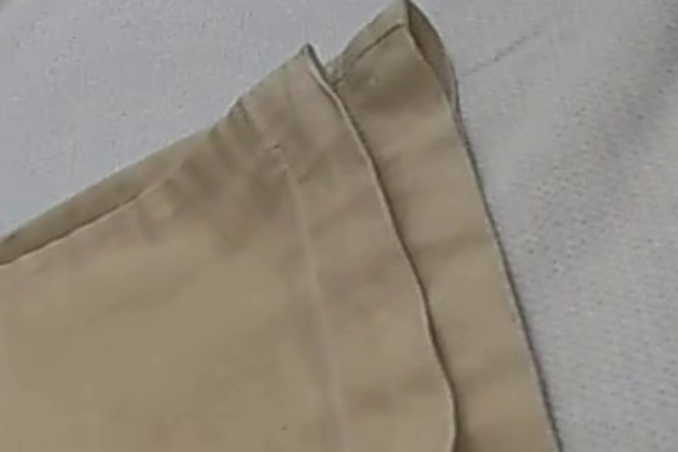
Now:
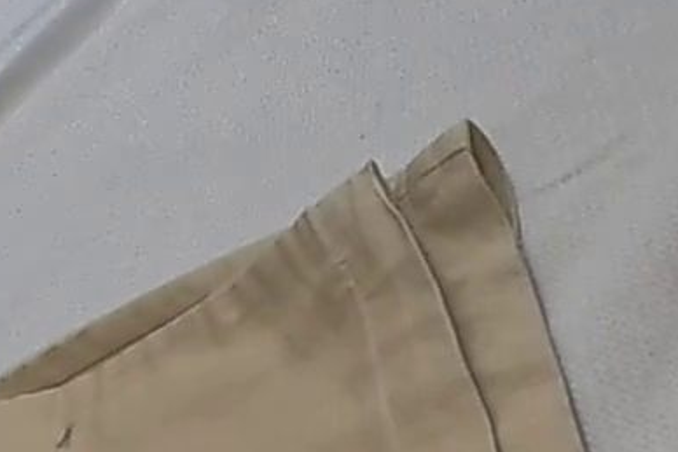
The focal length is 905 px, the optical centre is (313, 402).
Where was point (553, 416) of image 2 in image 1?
[486, 281]
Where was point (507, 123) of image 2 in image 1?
[445, 3]
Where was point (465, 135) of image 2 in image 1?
[402, 13]
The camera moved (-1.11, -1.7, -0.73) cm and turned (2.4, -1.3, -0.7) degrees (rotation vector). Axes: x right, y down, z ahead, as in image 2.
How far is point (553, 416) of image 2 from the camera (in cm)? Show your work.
Same point in image 1: (486, 281)
Lens distortion: small
Without the rotation = (486, 281) rotated by (-2.4, 1.3, 0.7) degrees = (508, 321)
Disparity in y = 321 - 416 = -95 px
Pixels from centre = 321 - 402 = -81 px
Depth = (focal length * move down - pixels from centre * move ahead) / disparity = (905 * (-1.7) - (-81) * (-0.73)) / (-95) = (-1538.5 - 59.13) / (-95) = -1597.63 / (-95) = 16.8 cm
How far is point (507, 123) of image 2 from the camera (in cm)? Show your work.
Same point in image 1: (445, 3)
Lens distortion: too large to triangulate
Depth by eye: about 23.2 cm
